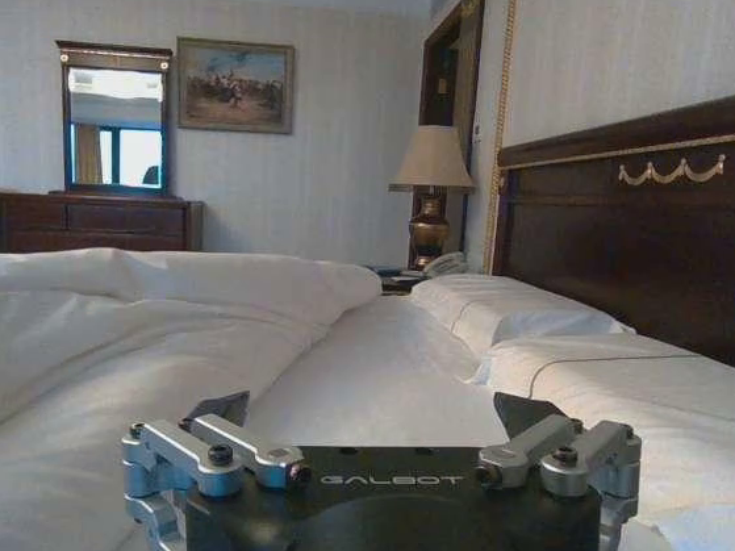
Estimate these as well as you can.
Q: From the camera, how far is pixel [280, 205]?
A. 1.91 m
B. 7.50 m
C. 3.79 m
D. 14.86 m
A: C
Q: From the camera, how far is pixel [343, 63]?
A. 3.71 m
B. 1.74 m
C. 0.81 m
A: A
Q: Where along the depth axis is pixel [12, 445], counting from the camera?
A. 0.49 m
B. 1.01 m
C. 0.70 m
D. 1.45 m
A: A
Q: What's the depth to pixel [174, 199]?
A. 2.33 m
B. 1.07 m
C. 3.43 m
D. 1.58 m
A: C
Q: What's the range from the camera to pixel [648, 163]?
A. 6.03 m
B. 3.63 m
C. 1.32 m
D. 2.19 m
A: C
Q: What's the distance between pixel [648, 163] and pixel [424, 26]?
A. 0.80 m
B. 2.89 m
C. 0.42 m
D. 1.52 m
A: B
Q: How far does the camera sit from pixel [424, 26]?
A. 3.76 m
B. 7.22 m
C. 13.87 m
A: A
